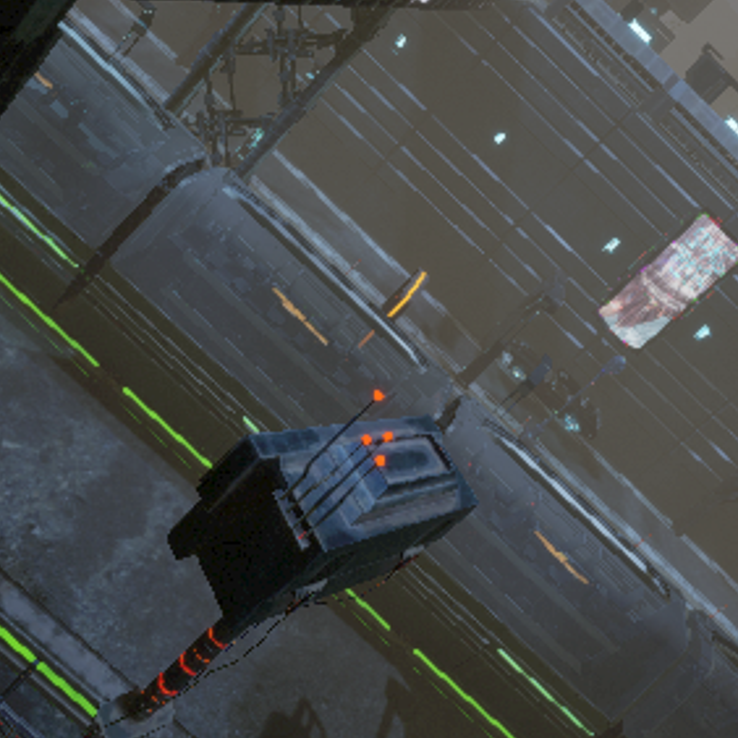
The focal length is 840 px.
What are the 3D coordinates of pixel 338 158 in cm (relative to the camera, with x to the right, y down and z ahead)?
(-120, -926, 3588)

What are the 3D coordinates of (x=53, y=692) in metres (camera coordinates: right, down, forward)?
(-5.27, 5.37, 17.02)

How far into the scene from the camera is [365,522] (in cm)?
794

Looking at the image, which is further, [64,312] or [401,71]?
[401,71]

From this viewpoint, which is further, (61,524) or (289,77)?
(289,77)

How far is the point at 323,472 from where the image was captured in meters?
7.97

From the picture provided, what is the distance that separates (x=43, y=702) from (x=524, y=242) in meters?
24.3

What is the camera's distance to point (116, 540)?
2008 centimetres

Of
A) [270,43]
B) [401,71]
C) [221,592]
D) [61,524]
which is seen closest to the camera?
[221,592]

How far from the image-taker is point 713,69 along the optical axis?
32277mm

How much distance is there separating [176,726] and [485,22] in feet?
85.1

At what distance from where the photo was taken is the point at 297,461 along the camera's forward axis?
25.7ft

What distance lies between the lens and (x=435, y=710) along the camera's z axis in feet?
75.5

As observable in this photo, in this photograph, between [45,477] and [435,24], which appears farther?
[435,24]

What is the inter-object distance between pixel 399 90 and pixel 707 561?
25.1 m

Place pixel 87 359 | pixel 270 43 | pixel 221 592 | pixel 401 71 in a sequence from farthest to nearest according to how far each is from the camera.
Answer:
1. pixel 401 71
2. pixel 87 359
3. pixel 270 43
4. pixel 221 592

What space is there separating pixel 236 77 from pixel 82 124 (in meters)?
16.2

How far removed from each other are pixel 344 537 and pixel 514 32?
94.3ft

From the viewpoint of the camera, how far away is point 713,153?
3160cm

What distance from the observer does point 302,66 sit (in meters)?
34.5

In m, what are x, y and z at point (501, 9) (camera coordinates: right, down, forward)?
(5.29, -14.53, 31.44)

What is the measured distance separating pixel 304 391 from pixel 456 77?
16.8 metres

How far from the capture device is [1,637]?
17.0 meters
